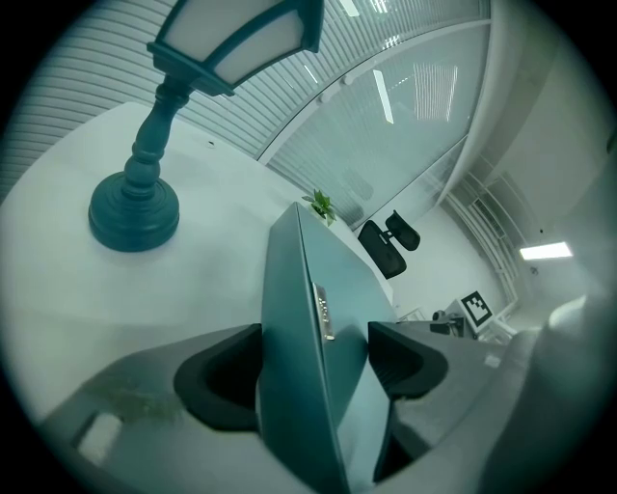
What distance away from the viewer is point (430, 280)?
2.183 meters

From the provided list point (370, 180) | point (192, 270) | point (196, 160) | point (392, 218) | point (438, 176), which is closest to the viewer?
point (192, 270)

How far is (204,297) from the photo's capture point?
0.088m

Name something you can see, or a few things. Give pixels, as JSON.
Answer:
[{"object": "folder", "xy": [308, 317]}]

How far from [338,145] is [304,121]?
202mm

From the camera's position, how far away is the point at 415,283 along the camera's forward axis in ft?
7.458

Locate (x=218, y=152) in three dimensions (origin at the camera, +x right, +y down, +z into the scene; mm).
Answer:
(-190, -197, 232)

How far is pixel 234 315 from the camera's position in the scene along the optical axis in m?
0.099

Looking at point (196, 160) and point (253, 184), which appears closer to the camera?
point (196, 160)

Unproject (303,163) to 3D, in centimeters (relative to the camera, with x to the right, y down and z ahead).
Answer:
(-3.5, -33.4, 50.9)

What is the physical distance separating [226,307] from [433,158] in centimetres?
153.7

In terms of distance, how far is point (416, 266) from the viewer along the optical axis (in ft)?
7.592

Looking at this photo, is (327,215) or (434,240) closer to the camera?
(327,215)

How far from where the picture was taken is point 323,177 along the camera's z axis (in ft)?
2.046

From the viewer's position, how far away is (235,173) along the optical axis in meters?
0.240

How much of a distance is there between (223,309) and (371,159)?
2.753ft

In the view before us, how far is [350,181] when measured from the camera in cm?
73.5

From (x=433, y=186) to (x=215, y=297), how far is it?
2224 millimetres
